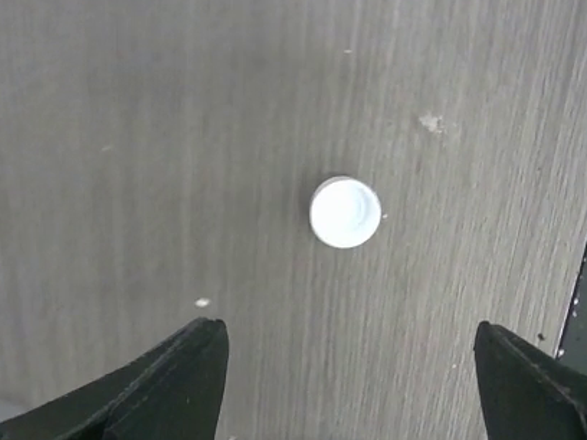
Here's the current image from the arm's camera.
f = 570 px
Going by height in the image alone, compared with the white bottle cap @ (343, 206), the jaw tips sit lower.
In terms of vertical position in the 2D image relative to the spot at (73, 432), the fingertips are further up.
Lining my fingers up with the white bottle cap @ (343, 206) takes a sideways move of 4 mm to the left.
